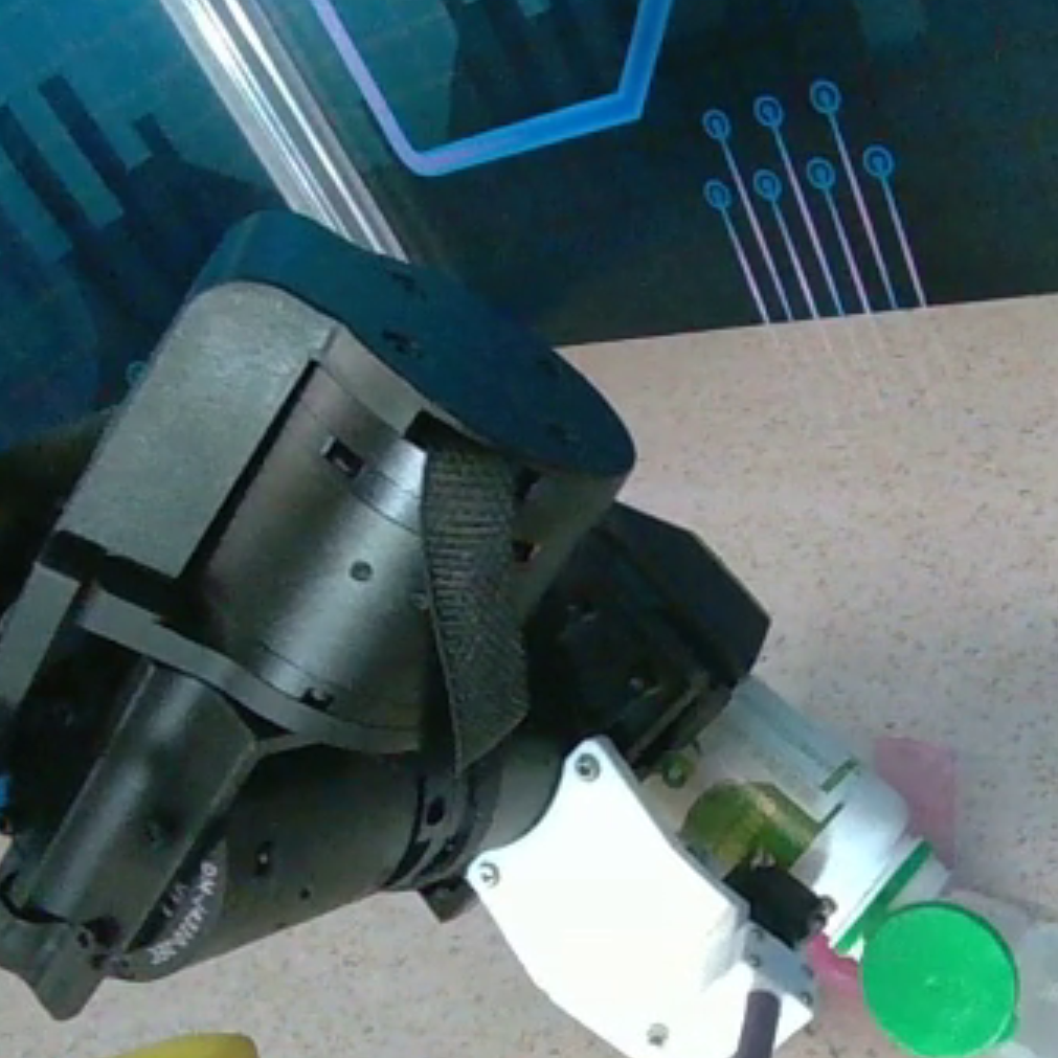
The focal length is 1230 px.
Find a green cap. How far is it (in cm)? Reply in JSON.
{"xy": [937, 971], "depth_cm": 29.6}
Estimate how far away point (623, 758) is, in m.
0.274
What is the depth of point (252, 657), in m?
0.183
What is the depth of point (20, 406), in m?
0.759
